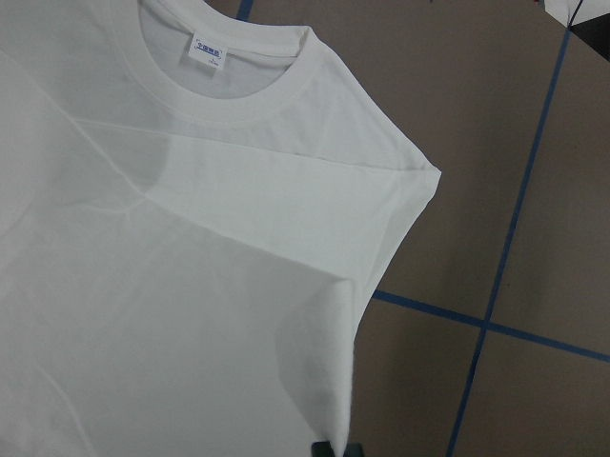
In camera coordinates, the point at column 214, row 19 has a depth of 38.1 centimetres.
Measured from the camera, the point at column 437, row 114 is 49.8 centimetres away.
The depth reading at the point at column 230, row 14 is 38.8 centimetres.
